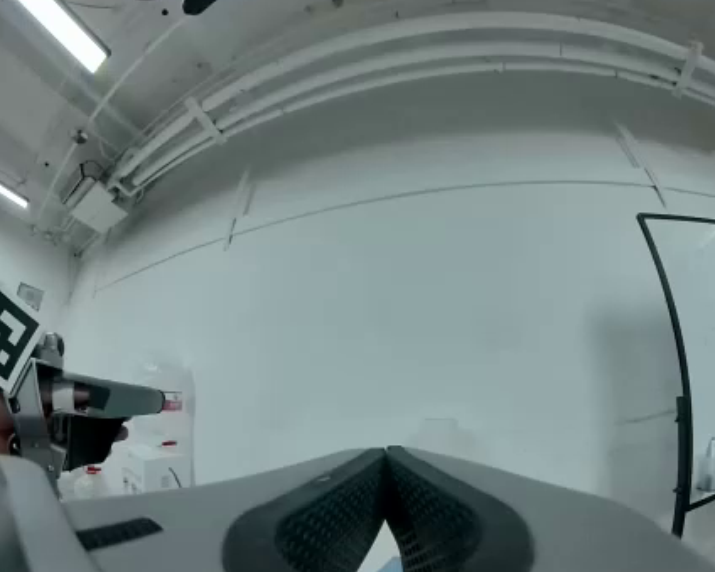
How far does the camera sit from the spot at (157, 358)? 59.5 inches
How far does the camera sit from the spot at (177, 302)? 64.6 inches
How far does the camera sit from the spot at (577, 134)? 43.8 inches
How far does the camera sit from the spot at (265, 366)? 45.4 inches
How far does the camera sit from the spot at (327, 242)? 52.4 inches
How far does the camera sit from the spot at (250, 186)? 73.5 inches
